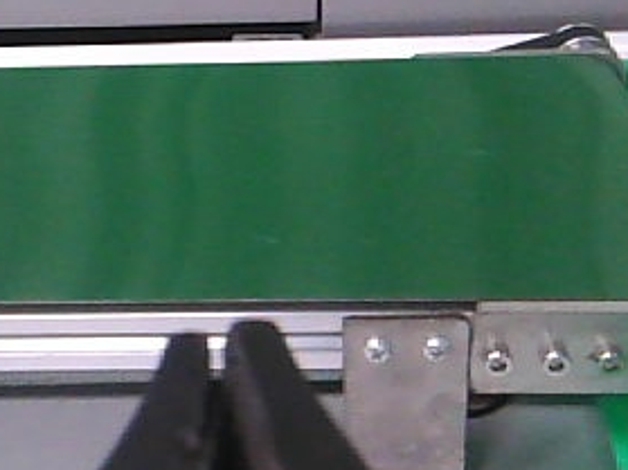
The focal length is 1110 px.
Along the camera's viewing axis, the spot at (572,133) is 0.381 m out.
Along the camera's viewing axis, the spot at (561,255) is 0.324 m out.
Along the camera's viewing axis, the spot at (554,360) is 0.307 m out.
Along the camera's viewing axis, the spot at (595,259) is 0.322 m out.
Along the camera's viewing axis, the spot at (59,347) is 0.309 m out.
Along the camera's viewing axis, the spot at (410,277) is 0.316 m out.
